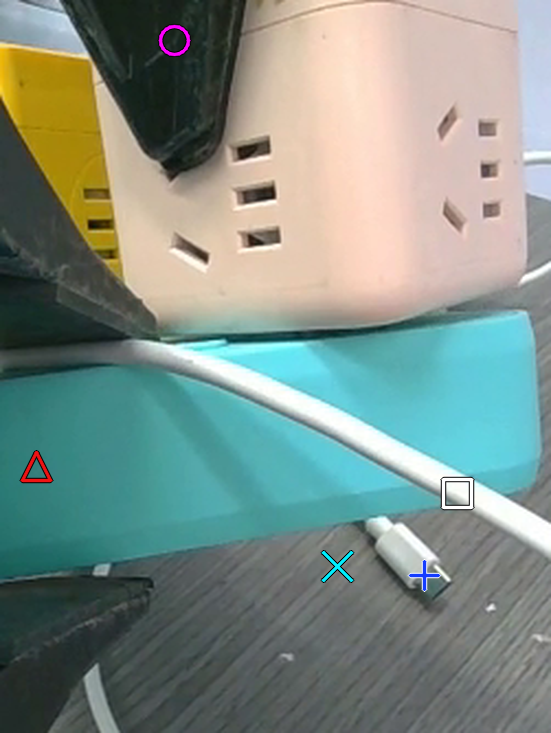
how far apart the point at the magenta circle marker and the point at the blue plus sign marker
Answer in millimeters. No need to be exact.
149

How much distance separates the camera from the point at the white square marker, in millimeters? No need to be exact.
105

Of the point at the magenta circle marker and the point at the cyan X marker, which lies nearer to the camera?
point at the magenta circle marker

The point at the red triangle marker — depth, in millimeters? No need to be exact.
119

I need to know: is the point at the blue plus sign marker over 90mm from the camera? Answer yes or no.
Yes.

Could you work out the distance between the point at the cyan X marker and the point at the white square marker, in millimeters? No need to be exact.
130

